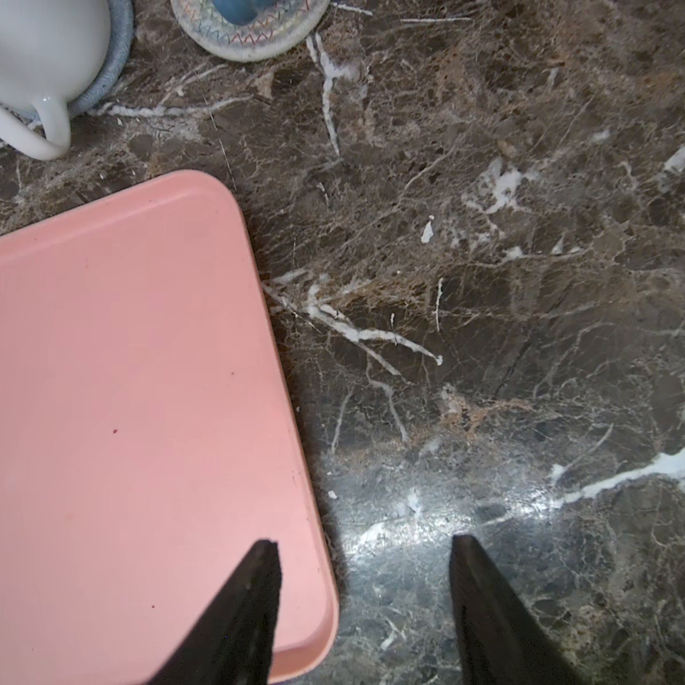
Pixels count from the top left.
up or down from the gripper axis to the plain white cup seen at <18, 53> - Up
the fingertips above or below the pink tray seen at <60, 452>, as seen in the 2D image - Below
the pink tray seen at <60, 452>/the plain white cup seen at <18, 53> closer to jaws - The pink tray
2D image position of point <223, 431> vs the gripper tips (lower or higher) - Higher
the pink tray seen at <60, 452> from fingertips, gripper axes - Left by 186 mm; down by 77 mm; forward by 121 mm
